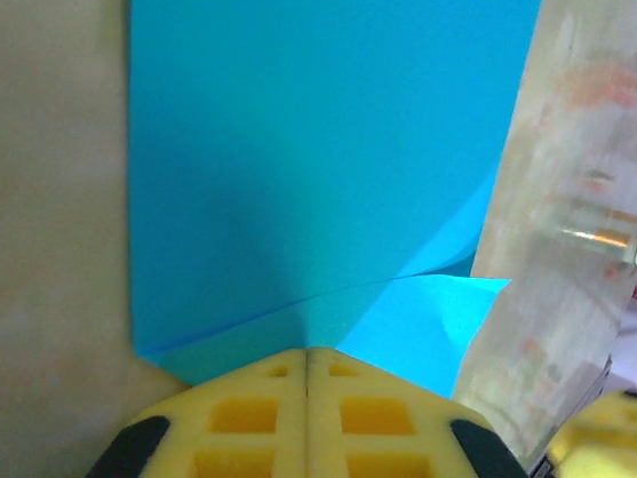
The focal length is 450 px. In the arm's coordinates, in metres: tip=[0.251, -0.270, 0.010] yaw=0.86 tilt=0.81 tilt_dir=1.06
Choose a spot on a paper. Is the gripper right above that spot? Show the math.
Paper: at (323, 80)
Spot straight below the gripper: (307, 343)
Offset right in the image ≈ 0.001 m
Offset up in the image ≈ 0.055 m
Image right, in the arm's axes = (cos(yaw), sin(yaw)) = (cos(0.86), sin(0.86)) = (0.652, 0.758)
Image up, in the arm's axes = (-sin(yaw), cos(yaw)) = (-0.758, 0.652)
Move = offset right × image right + offset up × image up = 0.001 × (0.652, 0.758) + 0.055 × (-0.758, 0.652) = (-0.041, 0.037) m
Goal = tip + move = (0.251, -0.270) + (-0.041, 0.037) = (0.210, -0.233) m
Length of the move = √((-0.041)² + 0.037²) = 0.055 m
Lined up (within 0.02 m)? 0.055 ≥ 0.02, so no
